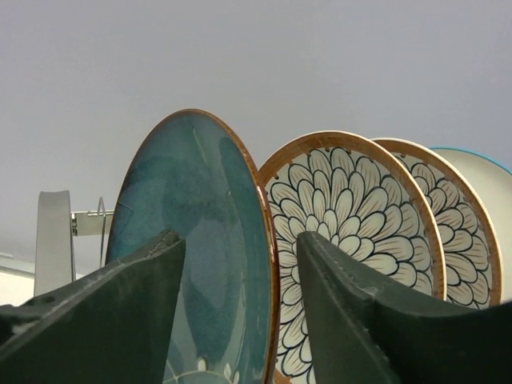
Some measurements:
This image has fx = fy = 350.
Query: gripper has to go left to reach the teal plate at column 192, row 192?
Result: yes
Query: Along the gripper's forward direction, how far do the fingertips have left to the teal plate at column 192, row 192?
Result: 5.6 centimetres
